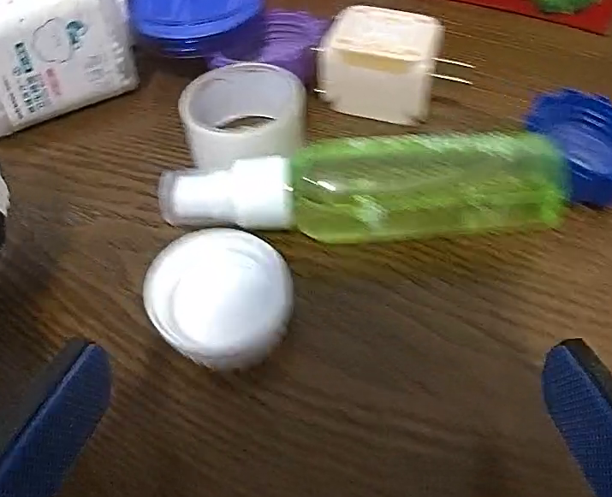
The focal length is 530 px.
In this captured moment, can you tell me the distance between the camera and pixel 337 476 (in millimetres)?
129

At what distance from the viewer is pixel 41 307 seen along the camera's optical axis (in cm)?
16.2

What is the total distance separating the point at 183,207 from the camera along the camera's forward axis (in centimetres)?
16.2

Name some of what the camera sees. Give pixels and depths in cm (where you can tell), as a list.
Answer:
- smaller white cap [218,287]: 14.6 cm
- cream plug [379,65]: 18.8 cm
- tape roll [242,116]
- green spray bottle [422,189]: 15.3 cm
- white plastic box [41,48]: 18.5 cm

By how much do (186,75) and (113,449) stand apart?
0.172 metres

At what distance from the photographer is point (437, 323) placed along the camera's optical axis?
0.154 meters

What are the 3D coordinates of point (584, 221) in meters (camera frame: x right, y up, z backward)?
(0.102, 0.008, -0.174)

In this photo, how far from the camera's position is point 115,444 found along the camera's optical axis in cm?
13.5

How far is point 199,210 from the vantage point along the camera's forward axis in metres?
0.161

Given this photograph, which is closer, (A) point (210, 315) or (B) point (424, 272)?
(A) point (210, 315)

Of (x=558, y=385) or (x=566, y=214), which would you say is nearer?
(x=558, y=385)

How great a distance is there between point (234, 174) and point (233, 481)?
9.0 centimetres

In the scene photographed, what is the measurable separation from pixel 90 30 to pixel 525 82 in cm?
19.8

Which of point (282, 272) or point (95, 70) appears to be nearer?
point (282, 272)

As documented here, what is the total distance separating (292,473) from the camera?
130 mm

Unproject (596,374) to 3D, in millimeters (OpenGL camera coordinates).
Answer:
(55, -26, -89)

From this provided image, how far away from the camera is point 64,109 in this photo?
214 mm
